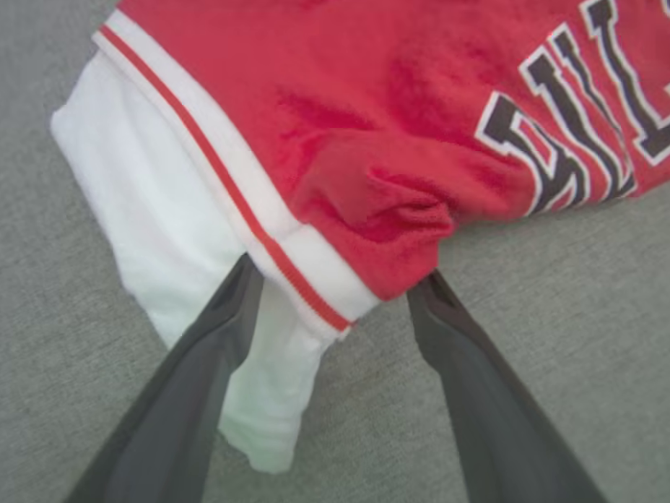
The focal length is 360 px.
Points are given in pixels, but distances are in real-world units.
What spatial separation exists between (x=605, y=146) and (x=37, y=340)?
20.8 centimetres

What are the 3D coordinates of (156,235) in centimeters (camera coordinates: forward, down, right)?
(11.8, -0.5, -6.1)

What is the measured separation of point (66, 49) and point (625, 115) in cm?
22.0

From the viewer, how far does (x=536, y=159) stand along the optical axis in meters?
0.106

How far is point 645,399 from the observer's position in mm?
132

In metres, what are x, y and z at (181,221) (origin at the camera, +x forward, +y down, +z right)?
(0.117, -0.010, -0.052)

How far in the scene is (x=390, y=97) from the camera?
0.380ft

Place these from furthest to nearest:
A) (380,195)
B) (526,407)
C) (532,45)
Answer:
(532,45) > (380,195) > (526,407)

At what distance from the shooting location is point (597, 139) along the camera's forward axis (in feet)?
0.390

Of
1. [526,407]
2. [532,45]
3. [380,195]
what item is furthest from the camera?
[532,45]

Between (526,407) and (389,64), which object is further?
(389,64)

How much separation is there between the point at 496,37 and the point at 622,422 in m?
0.144

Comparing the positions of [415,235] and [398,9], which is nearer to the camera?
[415,235]

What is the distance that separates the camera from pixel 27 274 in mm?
121

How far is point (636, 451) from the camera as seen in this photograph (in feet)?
0.430

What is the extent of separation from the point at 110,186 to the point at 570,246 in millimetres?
170

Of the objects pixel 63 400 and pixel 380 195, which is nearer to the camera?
pixel 380 195

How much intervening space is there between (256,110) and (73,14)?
104 millimetres

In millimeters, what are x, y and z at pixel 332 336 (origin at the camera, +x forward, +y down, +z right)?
(103, 25, -1)

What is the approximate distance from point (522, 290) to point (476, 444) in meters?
0.082

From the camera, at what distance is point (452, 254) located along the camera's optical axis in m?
0.130

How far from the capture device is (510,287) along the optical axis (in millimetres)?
131

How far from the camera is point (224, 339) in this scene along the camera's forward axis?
74 millimetres
